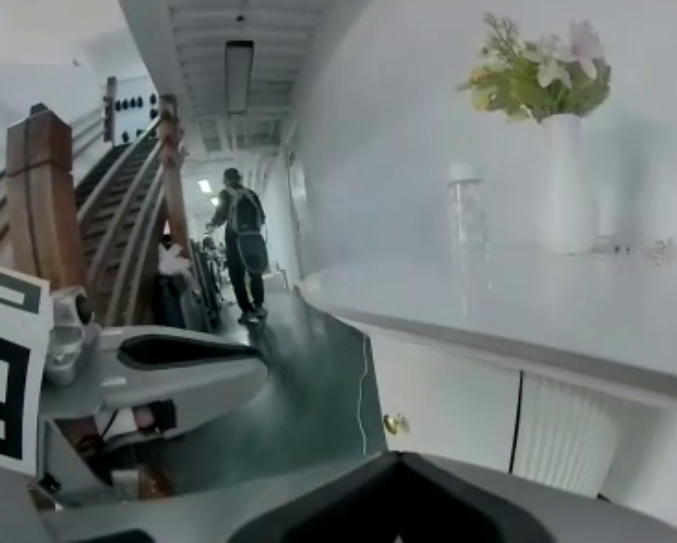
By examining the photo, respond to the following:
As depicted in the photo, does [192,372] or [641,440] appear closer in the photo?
[192,372]

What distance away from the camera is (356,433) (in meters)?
1.084

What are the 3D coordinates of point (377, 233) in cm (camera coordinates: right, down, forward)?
(20.8, -21.2, 153.7)

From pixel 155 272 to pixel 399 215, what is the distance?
177.2 centimetres

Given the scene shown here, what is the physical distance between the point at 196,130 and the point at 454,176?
4008mm

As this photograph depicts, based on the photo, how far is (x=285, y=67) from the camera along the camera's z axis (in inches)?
105.47

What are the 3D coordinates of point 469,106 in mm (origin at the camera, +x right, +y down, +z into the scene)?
(384, -545, 773)

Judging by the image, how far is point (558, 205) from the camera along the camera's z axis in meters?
0.304

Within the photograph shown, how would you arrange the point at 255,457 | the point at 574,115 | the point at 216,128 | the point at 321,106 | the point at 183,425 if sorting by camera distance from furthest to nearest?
the point at 216,128 > the point at 321,106 > the point at 255,457 > the point at 574,115 > the point at 183,425

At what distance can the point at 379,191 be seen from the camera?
1443 millimetres

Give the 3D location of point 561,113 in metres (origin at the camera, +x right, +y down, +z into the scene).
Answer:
(0.296, -0.241, 0.293)

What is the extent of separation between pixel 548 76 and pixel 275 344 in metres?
2.361

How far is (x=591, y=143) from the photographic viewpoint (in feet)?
1.413

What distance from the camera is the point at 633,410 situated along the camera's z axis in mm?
366

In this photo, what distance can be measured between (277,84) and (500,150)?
10.250 ft

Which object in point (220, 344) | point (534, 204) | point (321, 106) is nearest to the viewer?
point (220, 344)

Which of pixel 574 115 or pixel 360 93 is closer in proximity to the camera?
pixel 574 115

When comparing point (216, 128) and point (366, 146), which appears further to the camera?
point (216, 128)

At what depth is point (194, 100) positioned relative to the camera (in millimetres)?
2872

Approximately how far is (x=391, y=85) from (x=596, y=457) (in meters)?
1.469

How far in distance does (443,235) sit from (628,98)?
0.723 metres

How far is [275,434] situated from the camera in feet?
3.949

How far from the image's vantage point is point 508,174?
675 mm
